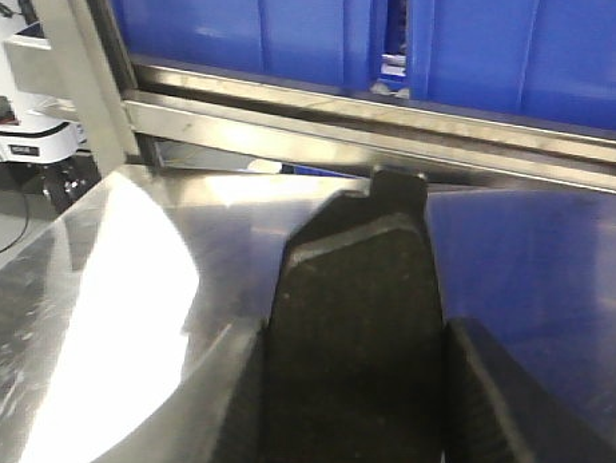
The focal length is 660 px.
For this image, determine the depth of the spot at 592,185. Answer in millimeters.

approx. 619 millimeters

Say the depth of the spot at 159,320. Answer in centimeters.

approx. 56.1 centimeters

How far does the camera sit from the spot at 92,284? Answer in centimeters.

approx. 61.8 centimeters

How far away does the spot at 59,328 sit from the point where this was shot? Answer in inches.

approx. 22.6 inches

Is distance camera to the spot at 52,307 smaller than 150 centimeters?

yes

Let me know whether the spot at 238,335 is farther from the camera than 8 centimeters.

yes

